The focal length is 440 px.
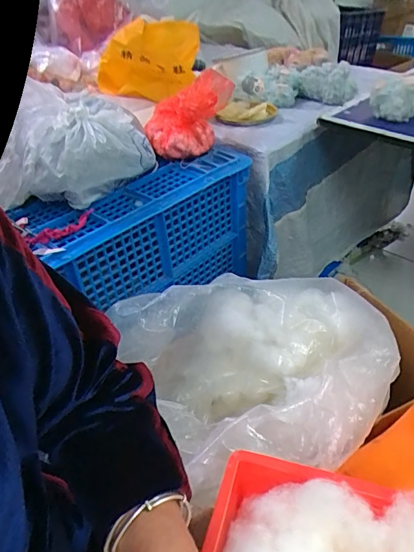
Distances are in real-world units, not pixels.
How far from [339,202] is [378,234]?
337 millimetres

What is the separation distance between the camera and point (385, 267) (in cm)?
137.1

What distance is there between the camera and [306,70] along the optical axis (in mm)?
973

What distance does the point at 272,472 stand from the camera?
17.56 inches

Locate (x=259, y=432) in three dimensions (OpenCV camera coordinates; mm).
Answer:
(70, 207, 575)

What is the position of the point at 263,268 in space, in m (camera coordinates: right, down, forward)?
(0.115, -0.015, 0.888)

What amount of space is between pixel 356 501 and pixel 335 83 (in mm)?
846

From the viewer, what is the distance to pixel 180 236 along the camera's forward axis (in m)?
0.756

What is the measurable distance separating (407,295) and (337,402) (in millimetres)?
840

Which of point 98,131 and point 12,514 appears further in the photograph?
point 98,131

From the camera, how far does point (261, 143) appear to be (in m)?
0.848

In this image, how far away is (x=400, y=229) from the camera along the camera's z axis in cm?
147.6

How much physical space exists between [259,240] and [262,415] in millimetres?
444

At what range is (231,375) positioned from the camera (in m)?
0.714

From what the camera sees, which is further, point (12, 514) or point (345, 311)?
point (345, 311)

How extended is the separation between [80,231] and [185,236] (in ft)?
0.635

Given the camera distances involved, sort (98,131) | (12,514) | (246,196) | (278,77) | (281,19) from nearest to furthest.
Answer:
(12,514)
(98,131)
(246,196)
(278,77)
(281,19)

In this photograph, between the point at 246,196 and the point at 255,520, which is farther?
the point at 246,196

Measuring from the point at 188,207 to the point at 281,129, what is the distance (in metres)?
0.295

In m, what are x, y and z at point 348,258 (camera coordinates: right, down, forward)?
(0.427, -0.053, 1.311)

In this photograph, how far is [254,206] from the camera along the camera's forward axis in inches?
34.29

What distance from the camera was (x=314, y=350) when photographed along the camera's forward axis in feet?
2.309

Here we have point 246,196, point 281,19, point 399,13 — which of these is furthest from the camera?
point 399,13
